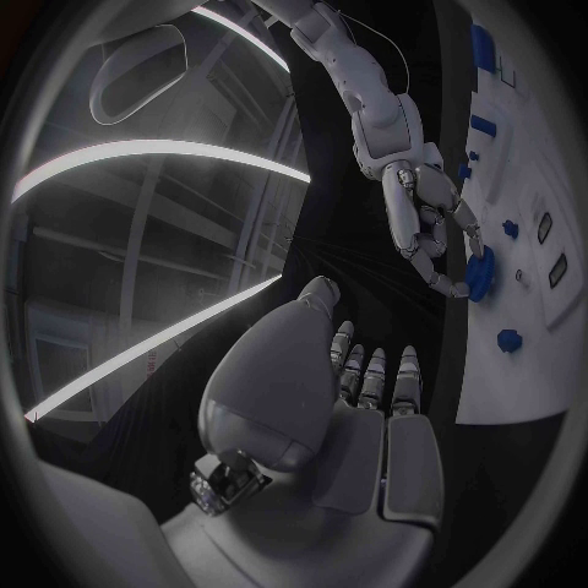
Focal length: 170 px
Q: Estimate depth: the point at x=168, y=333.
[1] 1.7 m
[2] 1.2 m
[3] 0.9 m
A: [2]
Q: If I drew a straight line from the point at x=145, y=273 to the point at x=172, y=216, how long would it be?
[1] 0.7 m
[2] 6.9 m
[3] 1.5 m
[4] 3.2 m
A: [1]
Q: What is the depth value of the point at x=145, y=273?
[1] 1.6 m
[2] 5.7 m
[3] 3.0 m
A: [1]
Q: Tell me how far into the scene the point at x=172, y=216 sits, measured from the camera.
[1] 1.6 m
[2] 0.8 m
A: [1]
